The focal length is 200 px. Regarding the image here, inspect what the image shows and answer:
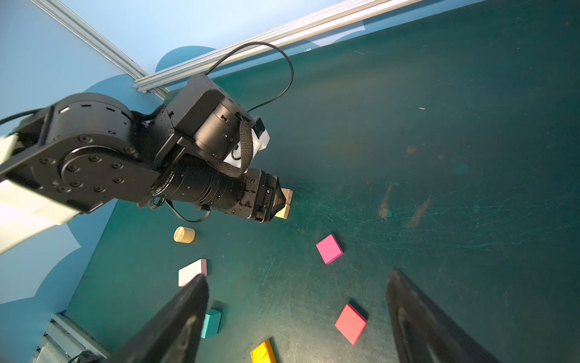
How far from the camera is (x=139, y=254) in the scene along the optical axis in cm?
51.6

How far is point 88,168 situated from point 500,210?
429 millimetres

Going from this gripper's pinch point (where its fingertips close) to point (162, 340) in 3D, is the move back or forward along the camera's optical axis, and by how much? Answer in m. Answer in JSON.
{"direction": "back", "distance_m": 0.029}

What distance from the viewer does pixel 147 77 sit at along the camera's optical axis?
2.320 ft

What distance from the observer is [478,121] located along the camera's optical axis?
306 millimetres

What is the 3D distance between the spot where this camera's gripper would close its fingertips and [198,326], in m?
0.042

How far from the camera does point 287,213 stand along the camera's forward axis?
381 millimetres

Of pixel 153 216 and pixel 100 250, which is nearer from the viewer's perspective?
pixel 153 216

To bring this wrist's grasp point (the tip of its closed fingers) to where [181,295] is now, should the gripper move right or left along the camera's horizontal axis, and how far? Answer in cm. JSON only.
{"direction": "left", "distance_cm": 4.1}

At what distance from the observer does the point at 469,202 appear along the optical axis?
0.274 metres

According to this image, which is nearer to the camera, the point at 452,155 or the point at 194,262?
the point at 452,155

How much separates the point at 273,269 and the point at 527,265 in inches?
12.95

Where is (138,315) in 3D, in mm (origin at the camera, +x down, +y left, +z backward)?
(300, 334, -441)

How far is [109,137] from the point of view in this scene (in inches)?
5.79

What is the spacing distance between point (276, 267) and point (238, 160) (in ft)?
0.671

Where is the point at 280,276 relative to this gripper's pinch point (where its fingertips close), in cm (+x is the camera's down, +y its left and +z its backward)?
(12.1, 1.9, -24.9)

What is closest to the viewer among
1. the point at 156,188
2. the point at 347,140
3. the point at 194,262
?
the point at 156,188

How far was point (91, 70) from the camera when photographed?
0.631 meters

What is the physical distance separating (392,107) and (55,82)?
87.4cm

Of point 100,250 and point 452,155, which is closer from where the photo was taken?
point 452,155

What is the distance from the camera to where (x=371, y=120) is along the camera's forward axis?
38.1 cm

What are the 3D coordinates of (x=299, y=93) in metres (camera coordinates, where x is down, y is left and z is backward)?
(-0.168, -0.016, -0.492)

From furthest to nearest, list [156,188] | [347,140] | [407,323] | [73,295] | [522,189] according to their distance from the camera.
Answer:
[73,295] > [347,140] > [522,189] > [156,188] > [407,323]

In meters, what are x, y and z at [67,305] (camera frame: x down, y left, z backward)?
(0.355, 0.618, -0.562)

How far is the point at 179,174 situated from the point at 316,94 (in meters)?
0.351

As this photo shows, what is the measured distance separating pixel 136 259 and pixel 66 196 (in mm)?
464

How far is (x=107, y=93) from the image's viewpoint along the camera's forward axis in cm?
66.8
